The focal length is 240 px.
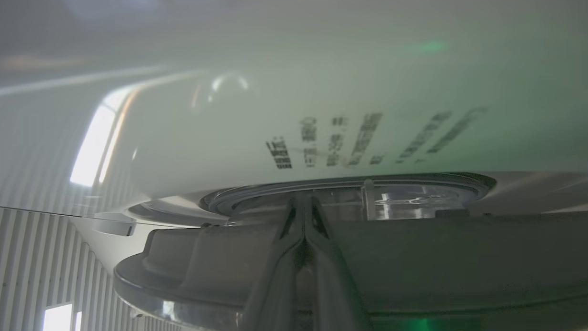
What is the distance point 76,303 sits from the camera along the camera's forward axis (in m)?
1.83

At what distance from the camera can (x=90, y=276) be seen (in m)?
1.97

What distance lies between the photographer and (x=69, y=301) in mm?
1770

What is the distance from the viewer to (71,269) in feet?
5.98

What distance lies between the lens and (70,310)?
1764 millimetres

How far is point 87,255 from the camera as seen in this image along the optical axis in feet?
6.45

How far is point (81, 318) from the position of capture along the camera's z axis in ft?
6.03

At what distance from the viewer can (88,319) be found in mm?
1884
